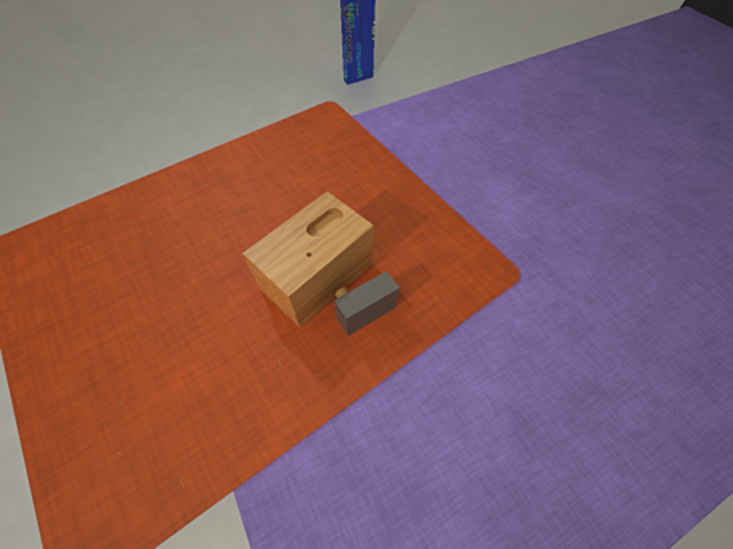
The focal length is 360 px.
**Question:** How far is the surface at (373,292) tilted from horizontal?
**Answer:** 0°.

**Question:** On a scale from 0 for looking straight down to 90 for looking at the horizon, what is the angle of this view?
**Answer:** 31°.

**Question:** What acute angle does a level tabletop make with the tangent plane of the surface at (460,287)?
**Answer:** 0°.

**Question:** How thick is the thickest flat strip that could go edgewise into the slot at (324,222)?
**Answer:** 2.0 centimeters.

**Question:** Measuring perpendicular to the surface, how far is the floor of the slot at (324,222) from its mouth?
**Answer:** 0.9 centimeters.

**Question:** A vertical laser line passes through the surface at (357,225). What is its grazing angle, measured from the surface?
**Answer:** 90°.

